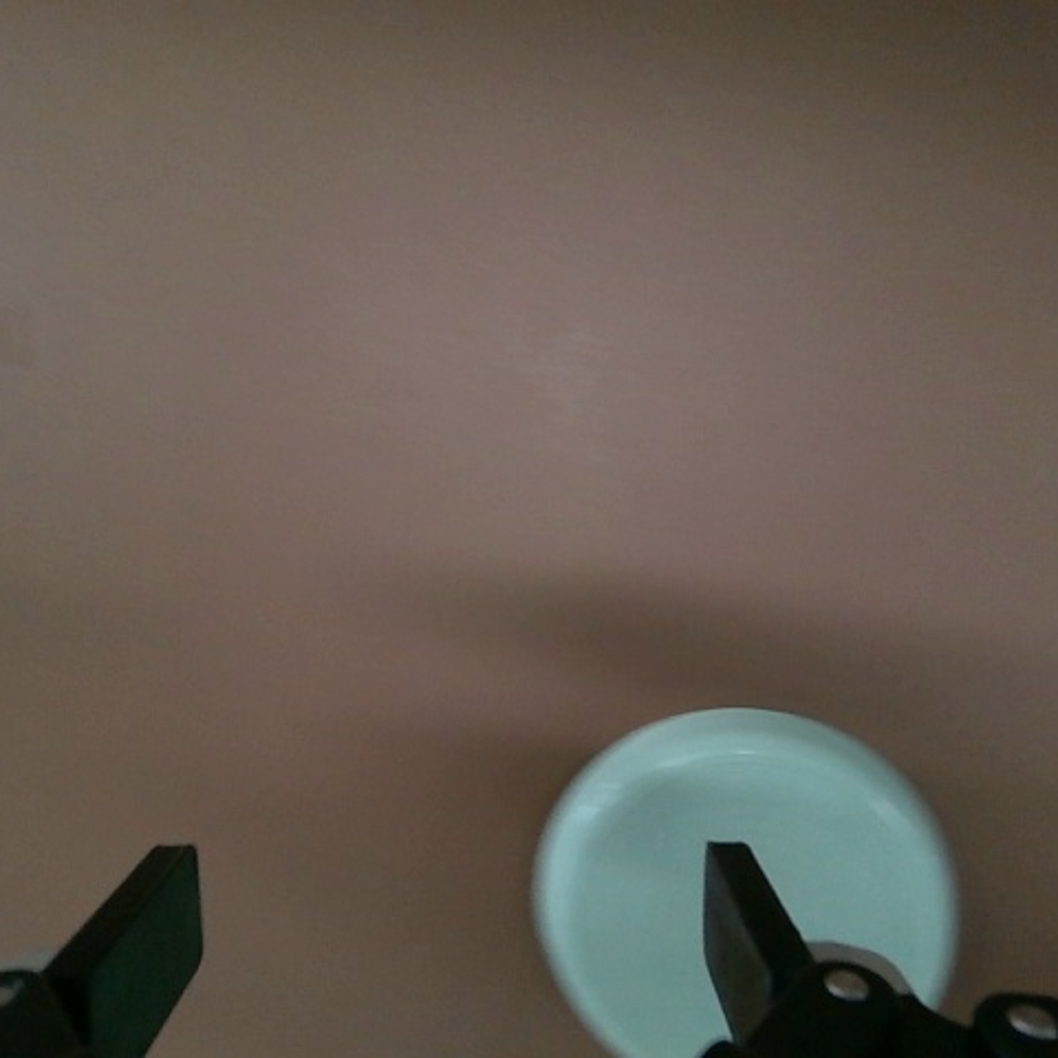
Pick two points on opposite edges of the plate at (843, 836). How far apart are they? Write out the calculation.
Real size ≈ 18.0 cm
Edge pixels: (537, 919), (937, 831)
Apparent size = √((937 − 537)² + (919 − 831)²) = 410 px
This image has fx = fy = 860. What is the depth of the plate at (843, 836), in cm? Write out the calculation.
Depth = focal length × real size ÷ apparent size = 860 × 18.0 ÷ 410 = 37.8 cm
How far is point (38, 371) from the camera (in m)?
0.42
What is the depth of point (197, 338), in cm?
40.5
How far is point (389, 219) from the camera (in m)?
0.39
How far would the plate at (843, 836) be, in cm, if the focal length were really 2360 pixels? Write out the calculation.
Depth = focal length × real size ÷ apparent size = 2360 × 18.0 ÷ 410 = 103.6 cm
